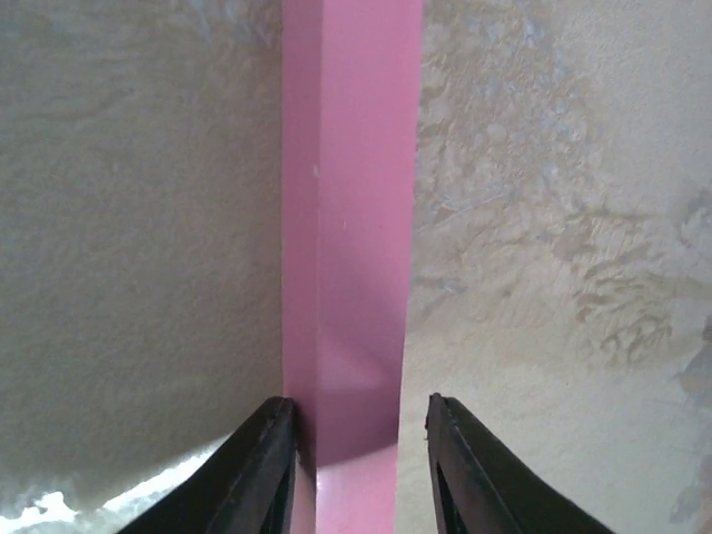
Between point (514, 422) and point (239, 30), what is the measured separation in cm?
13.8

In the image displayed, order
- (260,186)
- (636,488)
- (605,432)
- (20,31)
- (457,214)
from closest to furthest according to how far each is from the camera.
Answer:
(20,31)
(260,186)
(457,214)
(605,432)
(636,488)

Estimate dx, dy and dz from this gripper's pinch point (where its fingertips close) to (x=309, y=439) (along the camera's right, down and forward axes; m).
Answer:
(-0.011, 0.000, -0.010)

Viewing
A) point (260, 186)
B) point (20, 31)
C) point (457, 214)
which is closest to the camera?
point (20, 31)

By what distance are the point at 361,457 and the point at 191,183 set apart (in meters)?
0.064

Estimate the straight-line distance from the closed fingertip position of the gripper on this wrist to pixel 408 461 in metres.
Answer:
0.038

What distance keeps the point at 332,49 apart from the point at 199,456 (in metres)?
0.085

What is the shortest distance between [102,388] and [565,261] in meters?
0.134

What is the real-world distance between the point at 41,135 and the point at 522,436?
0.511 ft

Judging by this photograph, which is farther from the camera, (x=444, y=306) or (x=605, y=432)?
(x=605, y=432)

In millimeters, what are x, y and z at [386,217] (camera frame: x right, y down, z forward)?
(5, -9, 80)

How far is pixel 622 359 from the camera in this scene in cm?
17.3

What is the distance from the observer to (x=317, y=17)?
2.79 inches

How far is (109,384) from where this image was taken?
0.266 feet

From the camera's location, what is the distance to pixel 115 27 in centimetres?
7.2

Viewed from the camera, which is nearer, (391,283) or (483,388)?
(391,283)

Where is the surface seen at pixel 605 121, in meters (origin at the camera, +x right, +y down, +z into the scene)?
(0.081, -0.048, 0.140)

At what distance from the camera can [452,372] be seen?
0.126 meters

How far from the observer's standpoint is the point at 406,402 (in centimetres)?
11.9

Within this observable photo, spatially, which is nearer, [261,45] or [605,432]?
[261,45]

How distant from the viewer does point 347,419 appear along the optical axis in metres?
0.084

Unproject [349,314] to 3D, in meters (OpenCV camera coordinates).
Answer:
(-0.001, 0.008, 0.080)

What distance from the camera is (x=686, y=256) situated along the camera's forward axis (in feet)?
0.601

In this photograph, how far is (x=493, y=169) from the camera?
11.9 cm

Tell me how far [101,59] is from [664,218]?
7.49 inches

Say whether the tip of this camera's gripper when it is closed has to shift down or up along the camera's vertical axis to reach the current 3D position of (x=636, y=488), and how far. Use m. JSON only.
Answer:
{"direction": "down", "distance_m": 0.070}

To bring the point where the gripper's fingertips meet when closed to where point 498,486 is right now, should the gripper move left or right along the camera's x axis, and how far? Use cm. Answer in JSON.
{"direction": "right", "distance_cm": 1.7}
